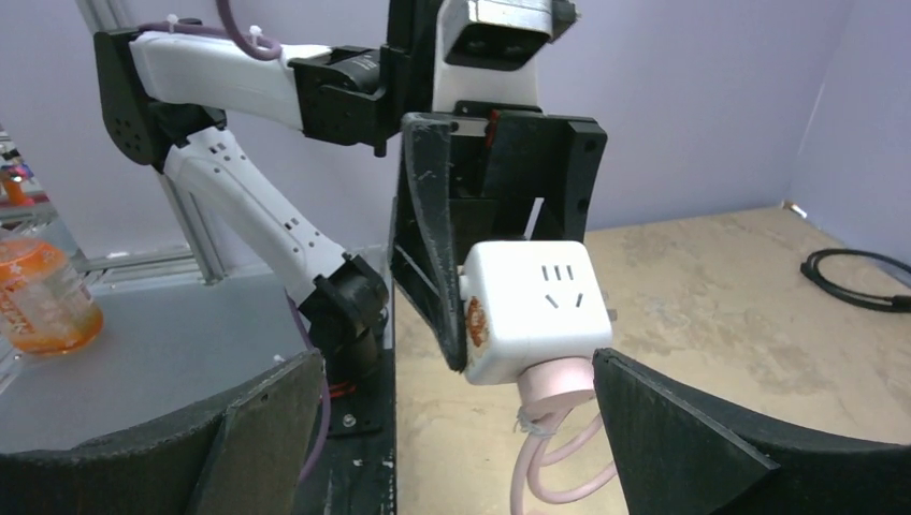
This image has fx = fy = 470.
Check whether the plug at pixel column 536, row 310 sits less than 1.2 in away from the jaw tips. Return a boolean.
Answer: False
